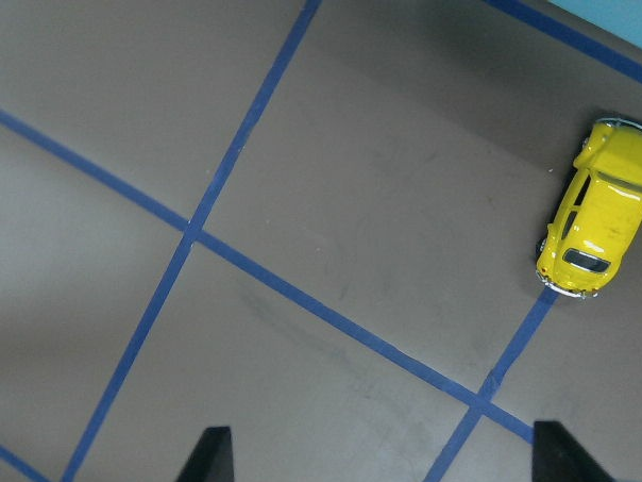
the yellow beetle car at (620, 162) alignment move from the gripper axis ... 15.4 centimetres right; 10.2 centimetres up
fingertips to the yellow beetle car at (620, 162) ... 23.4 centimetres
